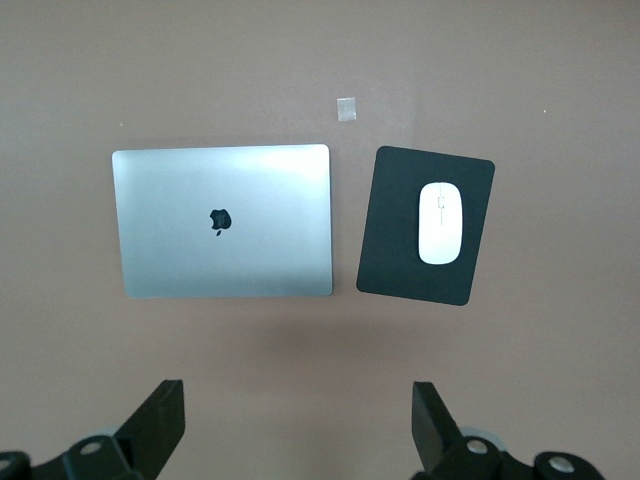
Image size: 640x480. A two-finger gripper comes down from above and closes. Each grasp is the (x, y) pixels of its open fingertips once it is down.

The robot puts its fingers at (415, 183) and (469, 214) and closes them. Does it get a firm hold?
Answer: Yes

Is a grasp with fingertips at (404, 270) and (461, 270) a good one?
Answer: No

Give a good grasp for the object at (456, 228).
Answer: [[409, 222], [465, 222]]

